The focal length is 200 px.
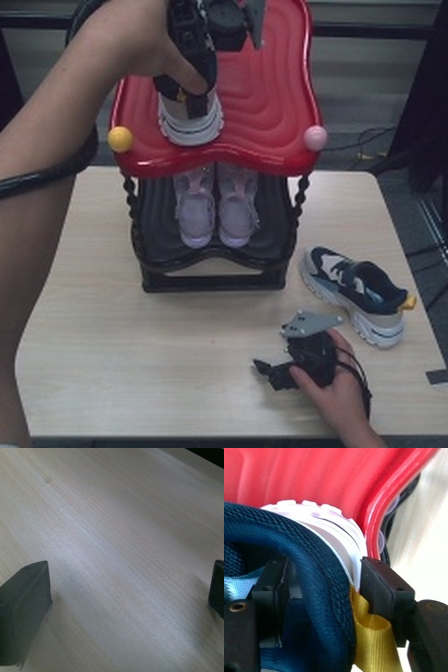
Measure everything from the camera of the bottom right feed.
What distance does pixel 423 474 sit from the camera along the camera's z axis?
1.412ft

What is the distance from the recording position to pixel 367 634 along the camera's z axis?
7.3 centimetres

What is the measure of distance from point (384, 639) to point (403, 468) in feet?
0.405

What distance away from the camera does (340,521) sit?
5.92 inches

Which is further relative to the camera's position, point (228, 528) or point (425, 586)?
point (425, 586)

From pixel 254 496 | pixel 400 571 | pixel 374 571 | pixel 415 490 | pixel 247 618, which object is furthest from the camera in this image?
pixel 400 571

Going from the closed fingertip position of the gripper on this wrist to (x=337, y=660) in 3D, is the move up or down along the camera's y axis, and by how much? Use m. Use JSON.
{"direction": "down", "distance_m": 0.029}

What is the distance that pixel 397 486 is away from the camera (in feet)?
0.501

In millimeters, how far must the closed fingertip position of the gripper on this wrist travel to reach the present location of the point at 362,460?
94

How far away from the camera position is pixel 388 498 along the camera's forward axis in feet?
0.508

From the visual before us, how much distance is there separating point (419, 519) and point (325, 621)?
42.1 cm

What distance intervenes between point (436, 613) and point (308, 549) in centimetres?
5.0

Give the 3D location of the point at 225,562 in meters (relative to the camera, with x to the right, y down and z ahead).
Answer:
(-0.058, 0.001, 0.099)

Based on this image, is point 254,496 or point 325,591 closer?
point 325,591

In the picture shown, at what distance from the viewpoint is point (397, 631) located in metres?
0.078

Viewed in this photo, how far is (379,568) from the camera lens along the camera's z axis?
3.78 inches

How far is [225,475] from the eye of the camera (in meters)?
0.129

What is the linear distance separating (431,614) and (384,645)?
0.73 inches

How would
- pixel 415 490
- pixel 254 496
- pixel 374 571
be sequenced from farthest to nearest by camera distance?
pixel 415 490, pixel 254 496, pixel 374 571

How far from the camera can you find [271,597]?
71 millimetres

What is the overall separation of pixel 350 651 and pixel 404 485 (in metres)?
0.126

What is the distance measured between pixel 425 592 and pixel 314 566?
43.8cm

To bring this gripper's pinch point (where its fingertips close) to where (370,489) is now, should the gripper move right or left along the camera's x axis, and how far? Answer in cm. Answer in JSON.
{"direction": "right", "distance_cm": 3.3}

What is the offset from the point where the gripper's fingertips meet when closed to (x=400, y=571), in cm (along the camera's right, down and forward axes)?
(14.5, 1.8, 35.6)

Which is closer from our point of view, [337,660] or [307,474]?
[337,660]

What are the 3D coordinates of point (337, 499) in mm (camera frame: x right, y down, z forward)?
(1, -46, 159)

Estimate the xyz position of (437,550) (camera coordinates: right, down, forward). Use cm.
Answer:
(20.3, -2.0, 44.7)
